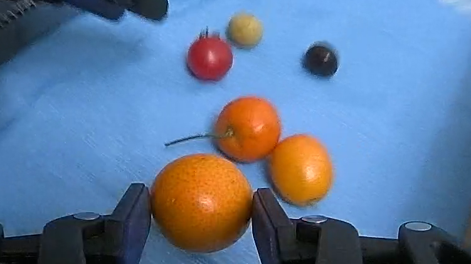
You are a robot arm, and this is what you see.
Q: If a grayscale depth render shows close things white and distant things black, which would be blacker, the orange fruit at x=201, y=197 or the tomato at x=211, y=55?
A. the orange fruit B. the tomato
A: B
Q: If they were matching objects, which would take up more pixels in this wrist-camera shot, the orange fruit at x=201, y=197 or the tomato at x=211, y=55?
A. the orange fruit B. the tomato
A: A
